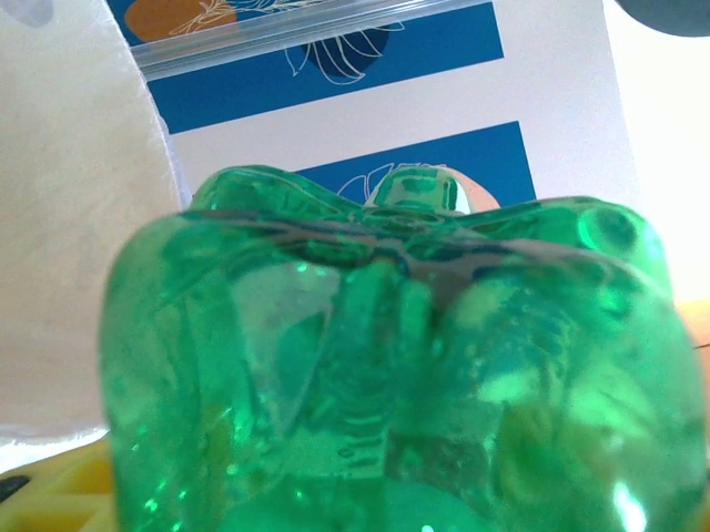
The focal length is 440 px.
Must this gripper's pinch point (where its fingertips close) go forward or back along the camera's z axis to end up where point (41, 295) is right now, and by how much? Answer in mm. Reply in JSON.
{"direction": "forward", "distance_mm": 184}

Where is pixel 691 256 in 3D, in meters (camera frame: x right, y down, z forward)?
(0.637, -0.017, 0.818)

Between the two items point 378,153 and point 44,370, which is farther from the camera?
point 378,153

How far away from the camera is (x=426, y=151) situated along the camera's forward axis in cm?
74.2

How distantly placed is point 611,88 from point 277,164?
589mm

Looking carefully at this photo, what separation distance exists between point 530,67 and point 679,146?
33.5 cm

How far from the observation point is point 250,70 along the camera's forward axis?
0.738 meters

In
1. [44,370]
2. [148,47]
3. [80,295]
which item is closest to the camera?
[44,370]

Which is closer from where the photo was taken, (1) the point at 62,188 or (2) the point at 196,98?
(1) the point at 62,188

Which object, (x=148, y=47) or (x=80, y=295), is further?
(x=148, y=47)

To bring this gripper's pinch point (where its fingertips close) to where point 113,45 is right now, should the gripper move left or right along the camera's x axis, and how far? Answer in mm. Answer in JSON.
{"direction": "left", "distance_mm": 155}

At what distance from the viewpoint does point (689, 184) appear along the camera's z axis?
0.812 m

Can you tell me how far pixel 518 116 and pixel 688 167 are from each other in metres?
0.359

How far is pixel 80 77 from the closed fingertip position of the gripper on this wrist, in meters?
0.300

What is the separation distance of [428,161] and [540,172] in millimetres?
193

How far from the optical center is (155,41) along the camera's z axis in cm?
70.0

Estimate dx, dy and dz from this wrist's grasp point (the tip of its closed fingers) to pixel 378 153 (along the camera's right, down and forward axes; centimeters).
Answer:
(3.8, -22.5, 64.8)

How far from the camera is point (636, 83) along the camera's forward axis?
0.795 metres

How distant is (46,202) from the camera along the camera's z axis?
0.952 ft

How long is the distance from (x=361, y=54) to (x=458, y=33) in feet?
0.559

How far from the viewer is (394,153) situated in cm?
74.2

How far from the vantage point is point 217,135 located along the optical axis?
738 millimetres

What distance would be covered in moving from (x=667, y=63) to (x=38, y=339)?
1024mm

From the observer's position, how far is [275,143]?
2.429 feet

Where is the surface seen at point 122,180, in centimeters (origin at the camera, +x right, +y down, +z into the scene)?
(-15.9, -5.8, 29.6)

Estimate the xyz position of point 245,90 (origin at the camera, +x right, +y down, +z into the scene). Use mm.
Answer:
(-187, -298, 739)

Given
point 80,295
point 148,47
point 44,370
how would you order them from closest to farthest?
point 44,370 < point 80,295 < point 148,47
